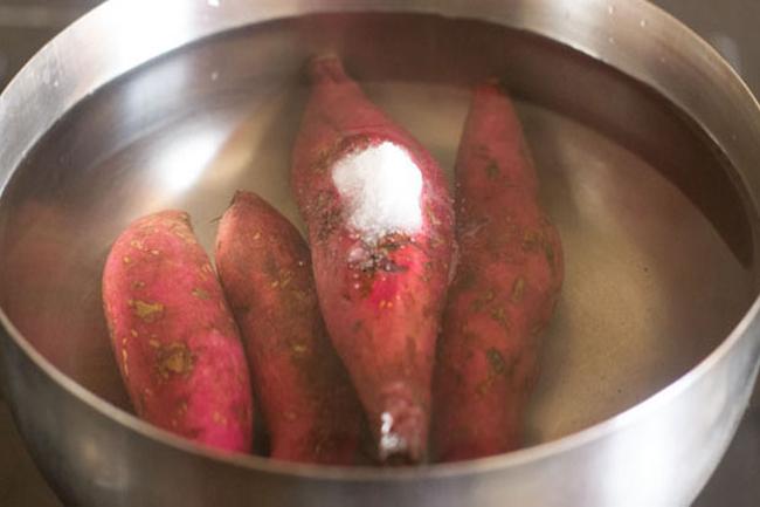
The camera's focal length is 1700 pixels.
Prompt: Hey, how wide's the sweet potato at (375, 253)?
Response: Close to 2.2 in.

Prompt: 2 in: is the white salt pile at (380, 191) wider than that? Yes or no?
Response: no

